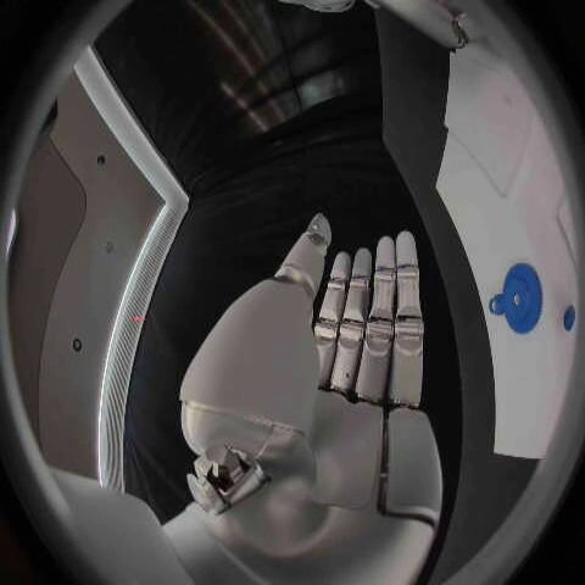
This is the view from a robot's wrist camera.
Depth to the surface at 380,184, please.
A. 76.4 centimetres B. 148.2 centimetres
A.
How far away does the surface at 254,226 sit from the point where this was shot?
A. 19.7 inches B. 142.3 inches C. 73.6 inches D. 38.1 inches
D.
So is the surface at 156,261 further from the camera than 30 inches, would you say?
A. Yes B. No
A.
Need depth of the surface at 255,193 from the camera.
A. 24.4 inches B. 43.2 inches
B.
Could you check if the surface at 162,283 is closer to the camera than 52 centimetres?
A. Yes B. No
B.
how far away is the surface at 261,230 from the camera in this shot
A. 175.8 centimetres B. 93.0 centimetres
B.
